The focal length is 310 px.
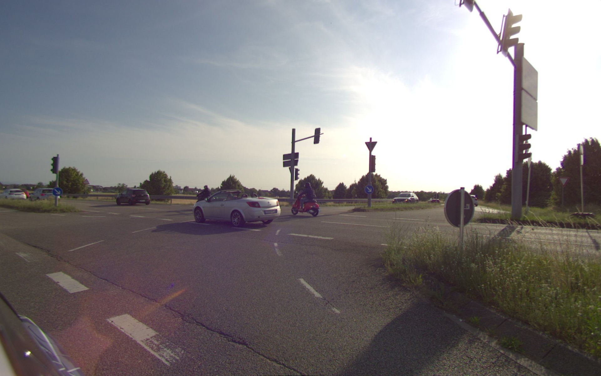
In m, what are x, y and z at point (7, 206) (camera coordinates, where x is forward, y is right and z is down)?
(26.22, -24.26, 1.62)

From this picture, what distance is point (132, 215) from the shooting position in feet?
58.9

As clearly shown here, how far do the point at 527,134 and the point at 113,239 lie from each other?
15.5 m

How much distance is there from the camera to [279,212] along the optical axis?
10893 mm

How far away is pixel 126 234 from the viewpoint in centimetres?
1021

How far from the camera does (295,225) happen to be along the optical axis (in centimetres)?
1219

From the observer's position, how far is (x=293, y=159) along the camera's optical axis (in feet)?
99.2

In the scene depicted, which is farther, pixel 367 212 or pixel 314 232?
pixel 367 212

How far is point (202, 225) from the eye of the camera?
1262cm

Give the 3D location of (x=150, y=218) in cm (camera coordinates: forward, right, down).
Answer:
(1627, -760, 158)

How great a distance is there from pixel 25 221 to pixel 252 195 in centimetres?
1112

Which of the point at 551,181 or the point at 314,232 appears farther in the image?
the point at 551,181

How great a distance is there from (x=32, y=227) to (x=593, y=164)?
46.5 meters

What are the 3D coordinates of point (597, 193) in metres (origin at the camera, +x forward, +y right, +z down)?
(31.54, 30.48, 0.68)

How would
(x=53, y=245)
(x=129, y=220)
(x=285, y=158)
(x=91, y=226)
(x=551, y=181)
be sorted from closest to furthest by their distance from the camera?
(x=53, y=245)
(x=91, y=226)
(x=129, y=220)
(x=285, y=158)
(x=551, y=181)

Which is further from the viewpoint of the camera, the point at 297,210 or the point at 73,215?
the point at 73,215

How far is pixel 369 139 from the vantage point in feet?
68.0

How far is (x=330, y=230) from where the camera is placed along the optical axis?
10572 mm

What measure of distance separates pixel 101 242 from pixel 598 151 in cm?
4511

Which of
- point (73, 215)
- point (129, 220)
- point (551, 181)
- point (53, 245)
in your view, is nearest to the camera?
point (53, 245)

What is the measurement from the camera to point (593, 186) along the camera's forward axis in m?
32.1

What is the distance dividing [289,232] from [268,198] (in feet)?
6.28

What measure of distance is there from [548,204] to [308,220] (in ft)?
133
